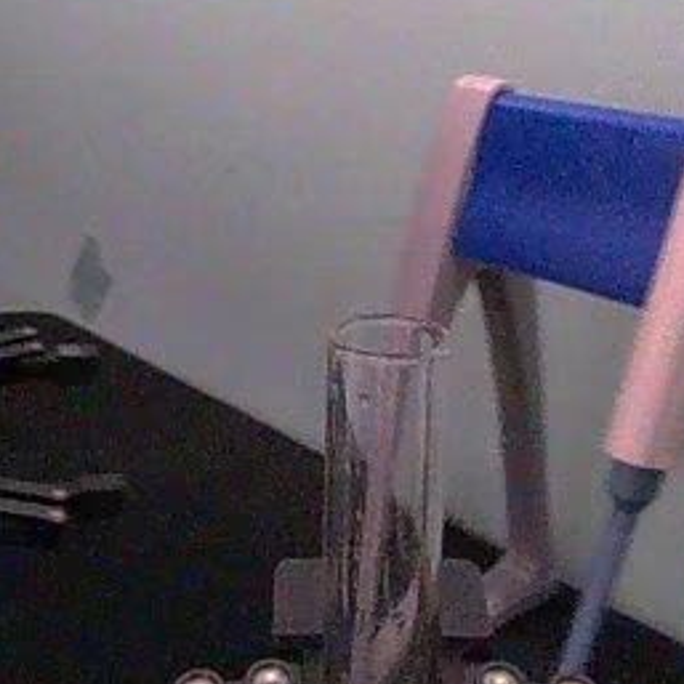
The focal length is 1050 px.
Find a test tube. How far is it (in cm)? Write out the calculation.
Location: (379, 437)
Edges: (326, 558), (440, 558)
Apparent size = 440 − 326 = 114 px
Real size ≈ 1.5 cm
Distance from the camera = focal length × real size / apparent size = 1050 × 1.5 / 114 = 13.8 cm
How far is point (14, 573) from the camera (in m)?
0.548
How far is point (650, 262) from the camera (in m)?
0.368
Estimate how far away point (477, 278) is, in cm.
46.9
